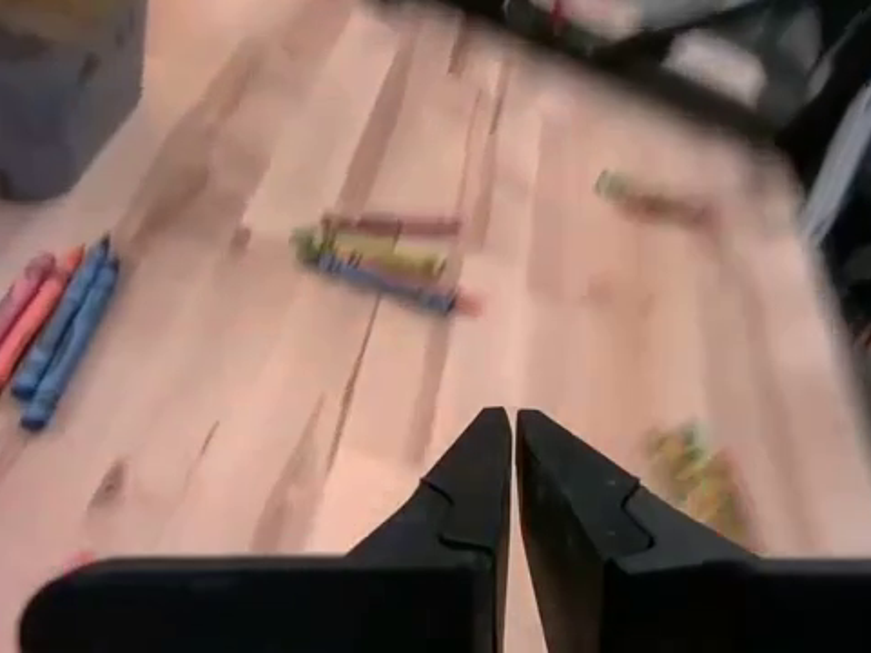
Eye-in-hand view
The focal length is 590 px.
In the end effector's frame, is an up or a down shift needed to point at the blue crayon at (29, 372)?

down

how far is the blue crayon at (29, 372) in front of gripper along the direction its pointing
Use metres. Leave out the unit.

0.124

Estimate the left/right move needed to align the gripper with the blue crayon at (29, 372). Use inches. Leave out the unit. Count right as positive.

-7.5

